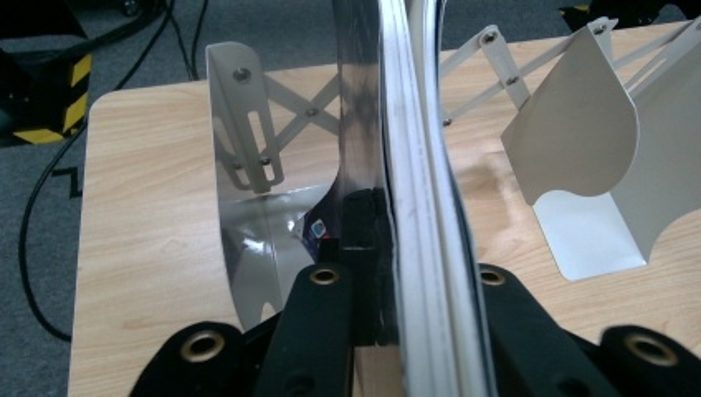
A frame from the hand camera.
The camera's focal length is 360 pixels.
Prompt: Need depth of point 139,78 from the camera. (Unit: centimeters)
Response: 113.3 centimeters.

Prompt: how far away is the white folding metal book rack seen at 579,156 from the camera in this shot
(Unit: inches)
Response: 9.9 inches.

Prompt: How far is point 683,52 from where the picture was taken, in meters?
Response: 0.265 meters.

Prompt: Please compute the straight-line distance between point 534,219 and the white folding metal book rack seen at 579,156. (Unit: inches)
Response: 4.0 inches.

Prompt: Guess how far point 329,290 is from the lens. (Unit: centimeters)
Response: 7.1 centimeters.

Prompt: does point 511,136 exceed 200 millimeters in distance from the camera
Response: Yes.

